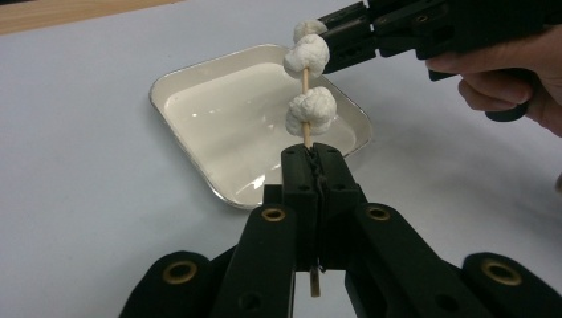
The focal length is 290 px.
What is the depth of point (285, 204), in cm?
8.1
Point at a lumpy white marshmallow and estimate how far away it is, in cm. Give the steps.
Position in the image: (313, 106)
Edges: (310, 89), (310, 134)
Apparent size = 134 - 89 = 45 px
Actual size ≈ 2.2 cm
Depth = focal length · actual size / apparent size = 290 · 2.2 / 45 = 14.2 cm
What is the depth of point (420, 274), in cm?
5.4
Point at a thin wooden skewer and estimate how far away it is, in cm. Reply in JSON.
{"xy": [306, 123], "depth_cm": 14.0}
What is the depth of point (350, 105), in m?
0.263
